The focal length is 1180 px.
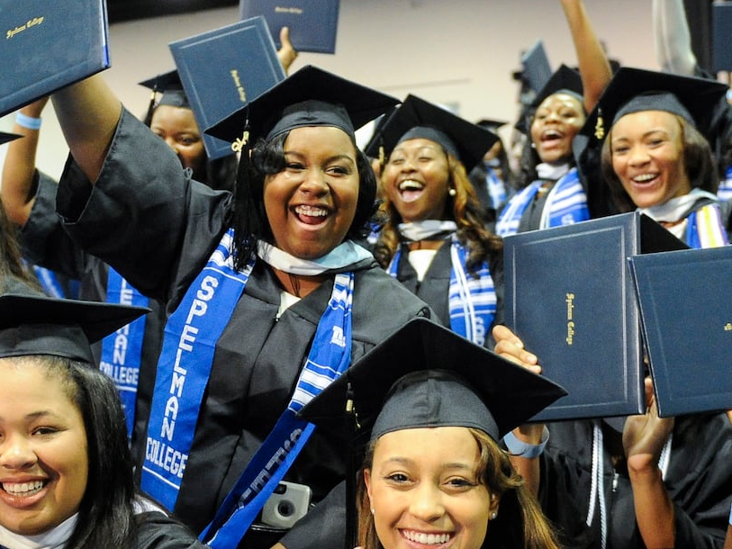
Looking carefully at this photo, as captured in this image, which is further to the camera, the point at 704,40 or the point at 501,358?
the point at 704,40

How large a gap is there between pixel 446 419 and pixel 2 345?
0.87 meters

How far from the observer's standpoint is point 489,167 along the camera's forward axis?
7.35 m

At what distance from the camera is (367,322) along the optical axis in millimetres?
2788

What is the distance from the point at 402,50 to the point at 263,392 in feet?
39.1

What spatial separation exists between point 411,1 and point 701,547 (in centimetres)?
1216

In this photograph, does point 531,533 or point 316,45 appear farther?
point 316,45

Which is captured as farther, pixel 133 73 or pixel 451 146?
pixel 133 73

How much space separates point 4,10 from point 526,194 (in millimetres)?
3039

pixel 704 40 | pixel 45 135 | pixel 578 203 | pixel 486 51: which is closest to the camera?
pixel 578 203

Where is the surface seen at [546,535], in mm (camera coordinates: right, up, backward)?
(338, -488, -2210)

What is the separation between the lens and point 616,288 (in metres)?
2.45

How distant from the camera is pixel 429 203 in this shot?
4498 millimetres

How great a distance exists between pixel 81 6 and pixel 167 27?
13.5 metres

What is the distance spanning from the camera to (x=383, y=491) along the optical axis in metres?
2.12

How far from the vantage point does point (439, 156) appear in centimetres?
454

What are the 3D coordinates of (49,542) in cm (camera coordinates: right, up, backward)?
(-58, -50, -217)

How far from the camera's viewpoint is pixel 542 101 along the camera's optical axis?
18.4ft

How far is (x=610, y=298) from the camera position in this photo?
245cm

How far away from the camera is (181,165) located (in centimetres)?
292

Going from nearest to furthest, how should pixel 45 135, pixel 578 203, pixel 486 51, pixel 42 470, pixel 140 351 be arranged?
pixel 42 470, pixel 140 351, pixel 578 203, pixel 486 51, pixel 45 135

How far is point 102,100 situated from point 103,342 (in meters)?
1.23

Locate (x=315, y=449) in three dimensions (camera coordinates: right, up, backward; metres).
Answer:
(-0.12, -0.41, -2.77)
